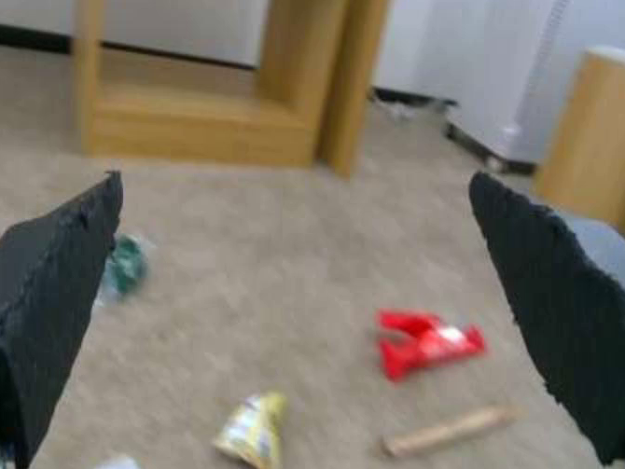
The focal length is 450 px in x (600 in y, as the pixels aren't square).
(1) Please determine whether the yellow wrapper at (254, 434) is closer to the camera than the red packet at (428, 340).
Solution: yes
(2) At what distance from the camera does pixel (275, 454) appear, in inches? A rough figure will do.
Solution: approx. 21 in
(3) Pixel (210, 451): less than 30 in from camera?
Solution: yes
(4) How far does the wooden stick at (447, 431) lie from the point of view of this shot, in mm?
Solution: approx. 634 mm
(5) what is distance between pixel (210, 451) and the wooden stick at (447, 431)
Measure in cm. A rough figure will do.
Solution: approx. 32 cm
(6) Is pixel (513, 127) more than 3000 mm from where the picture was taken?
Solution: no
